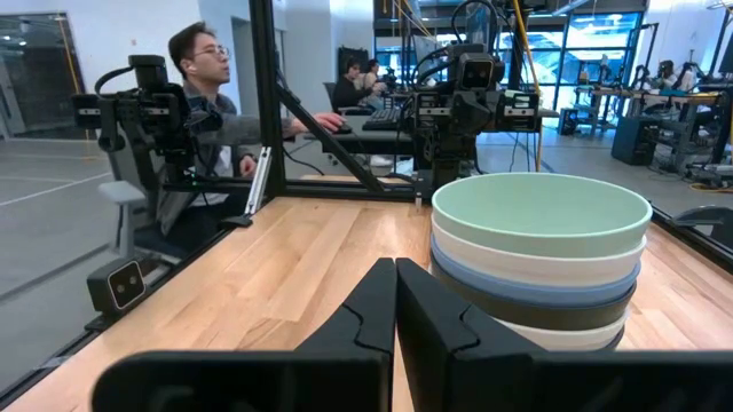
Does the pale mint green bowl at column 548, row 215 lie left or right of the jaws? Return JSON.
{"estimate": "right"}
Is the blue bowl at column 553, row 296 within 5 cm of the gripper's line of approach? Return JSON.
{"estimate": false}
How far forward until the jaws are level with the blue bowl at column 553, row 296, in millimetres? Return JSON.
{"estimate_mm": 95}
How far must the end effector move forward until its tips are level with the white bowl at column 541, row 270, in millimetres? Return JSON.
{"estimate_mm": 100}
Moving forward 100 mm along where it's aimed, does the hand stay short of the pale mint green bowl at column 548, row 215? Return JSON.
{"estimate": true}
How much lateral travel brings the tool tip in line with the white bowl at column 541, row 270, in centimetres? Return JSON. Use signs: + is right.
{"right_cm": 9.6}
